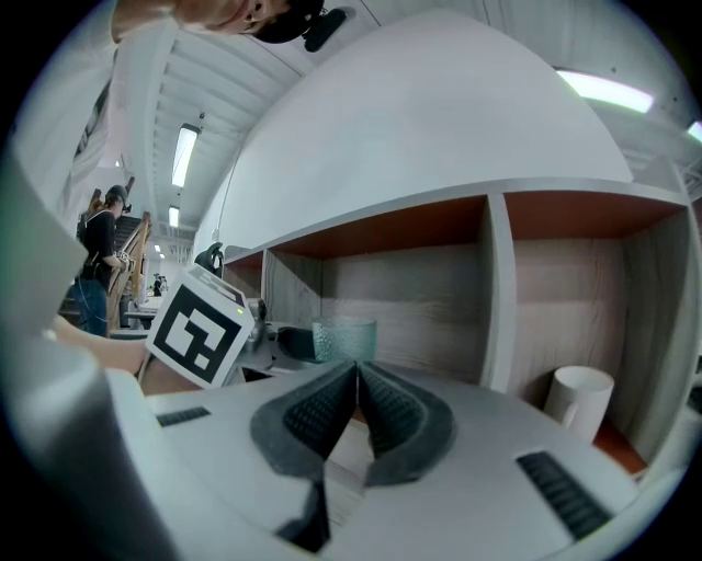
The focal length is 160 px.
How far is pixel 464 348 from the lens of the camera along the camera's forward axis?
0.199 meters

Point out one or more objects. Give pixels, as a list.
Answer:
- white mug (578, 400)

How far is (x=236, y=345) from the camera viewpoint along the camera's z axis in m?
0.088

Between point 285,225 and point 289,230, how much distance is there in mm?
33

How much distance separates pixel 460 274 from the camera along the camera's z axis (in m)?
0.212

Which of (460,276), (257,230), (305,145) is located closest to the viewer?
(460,276)

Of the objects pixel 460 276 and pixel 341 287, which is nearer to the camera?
pixel 460 276

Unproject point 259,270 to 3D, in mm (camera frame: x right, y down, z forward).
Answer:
(-310, -27, 504)

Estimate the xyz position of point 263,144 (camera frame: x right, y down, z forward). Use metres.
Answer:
(-0.544, -0.819, 0.770)

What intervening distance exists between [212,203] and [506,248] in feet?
9.061

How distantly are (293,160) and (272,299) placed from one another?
531 mm

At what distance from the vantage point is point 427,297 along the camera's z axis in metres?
0.237

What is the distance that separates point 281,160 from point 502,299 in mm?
798

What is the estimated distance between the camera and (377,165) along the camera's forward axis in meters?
0.304

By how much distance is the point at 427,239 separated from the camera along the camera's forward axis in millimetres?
205

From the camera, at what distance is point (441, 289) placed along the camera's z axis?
0.226 m

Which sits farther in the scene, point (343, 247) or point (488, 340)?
point (343, 247)

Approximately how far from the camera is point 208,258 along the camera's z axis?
665 millimetres
